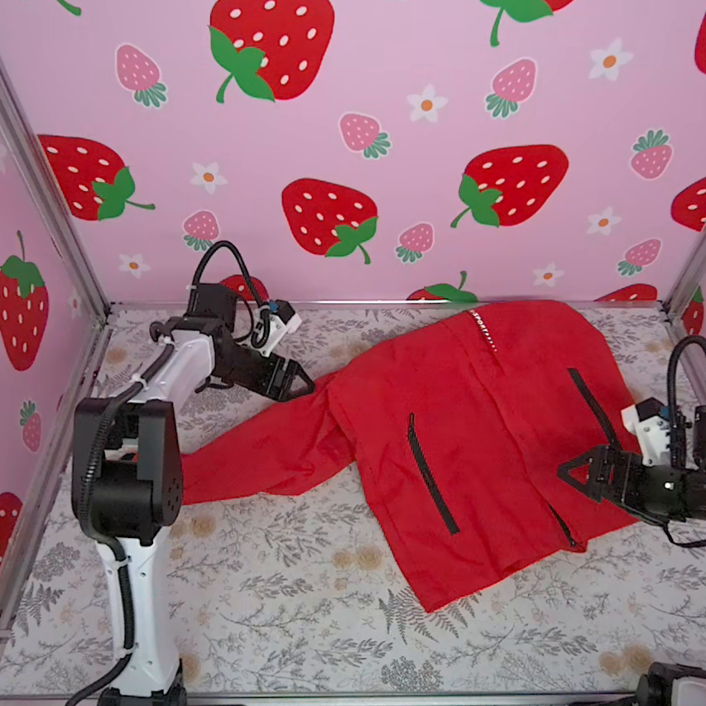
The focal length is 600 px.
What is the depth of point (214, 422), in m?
1.058
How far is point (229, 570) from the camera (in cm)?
89.2
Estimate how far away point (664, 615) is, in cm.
85.1
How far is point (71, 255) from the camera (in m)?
1.130
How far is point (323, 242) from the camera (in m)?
1.154
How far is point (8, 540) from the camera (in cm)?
95.6
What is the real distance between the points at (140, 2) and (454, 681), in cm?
101.3
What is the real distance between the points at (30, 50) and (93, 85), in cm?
9.0
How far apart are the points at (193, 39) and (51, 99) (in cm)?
25.4
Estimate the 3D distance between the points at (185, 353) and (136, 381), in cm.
10.0
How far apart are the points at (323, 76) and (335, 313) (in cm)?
45.4
